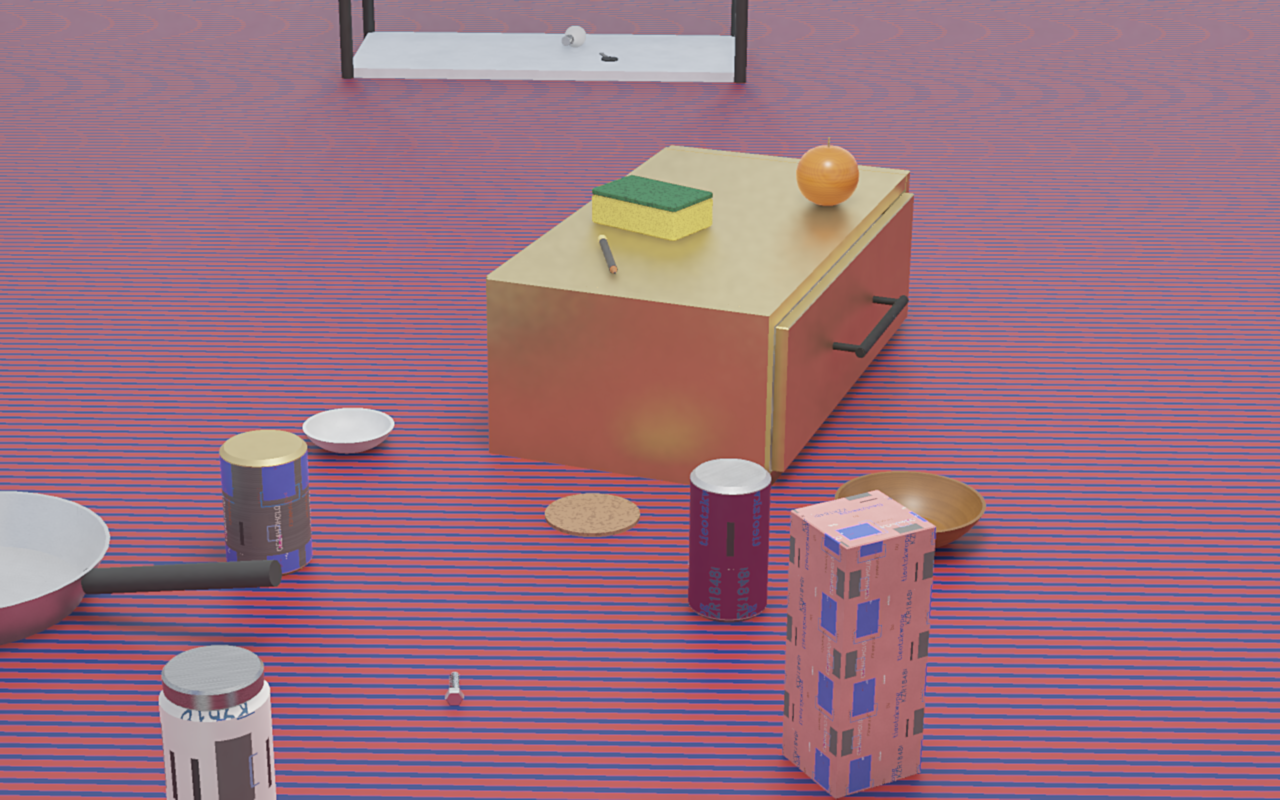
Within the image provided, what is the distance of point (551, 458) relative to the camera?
7.047ft

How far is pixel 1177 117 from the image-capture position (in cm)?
339.4

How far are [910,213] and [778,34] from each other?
153.4cm

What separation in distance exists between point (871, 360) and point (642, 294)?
0.39 metres

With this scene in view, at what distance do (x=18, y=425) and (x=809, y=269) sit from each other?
2.625 ft

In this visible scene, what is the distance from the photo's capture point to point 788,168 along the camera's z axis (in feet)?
8.09

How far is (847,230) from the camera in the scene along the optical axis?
225.7cm

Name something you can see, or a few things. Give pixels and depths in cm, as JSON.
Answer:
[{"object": "can", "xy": [266, 499], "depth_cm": 188.4}]

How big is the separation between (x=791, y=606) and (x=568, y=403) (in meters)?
0.57

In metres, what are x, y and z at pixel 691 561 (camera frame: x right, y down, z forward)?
(0.042, 0.133, 1.844)

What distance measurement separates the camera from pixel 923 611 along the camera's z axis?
62.00 inches

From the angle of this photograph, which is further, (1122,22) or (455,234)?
(1122,22)

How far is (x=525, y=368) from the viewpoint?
6.967ft

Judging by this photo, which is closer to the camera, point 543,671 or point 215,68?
point 543,671

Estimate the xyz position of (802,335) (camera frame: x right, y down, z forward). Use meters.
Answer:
(0.152, -0.060, 2.087)

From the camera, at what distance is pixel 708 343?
204.5 cm

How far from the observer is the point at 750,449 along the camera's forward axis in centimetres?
206.8

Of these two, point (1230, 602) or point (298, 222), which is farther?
point (298, 222)
